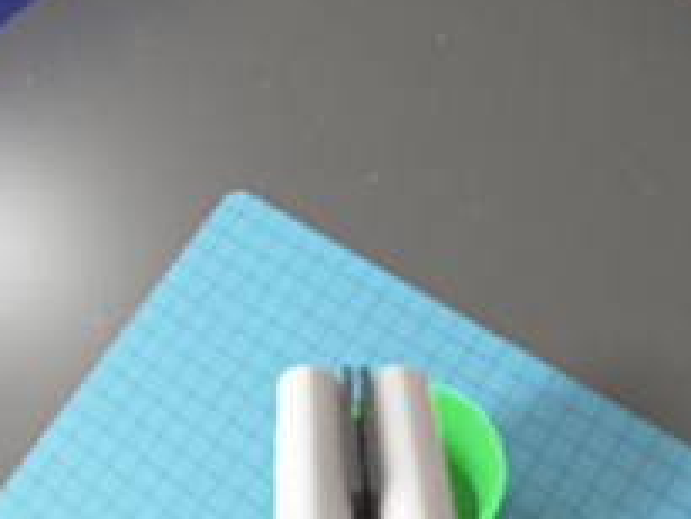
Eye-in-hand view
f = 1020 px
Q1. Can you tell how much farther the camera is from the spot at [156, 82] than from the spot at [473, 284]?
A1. 9.1 centimeters

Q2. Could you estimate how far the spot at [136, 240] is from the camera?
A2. 60.7 centimeters

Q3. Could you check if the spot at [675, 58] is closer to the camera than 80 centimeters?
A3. Yes

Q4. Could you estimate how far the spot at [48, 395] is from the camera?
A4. 57.6 centimeters

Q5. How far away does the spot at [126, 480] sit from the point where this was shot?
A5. 54.8 centimeters

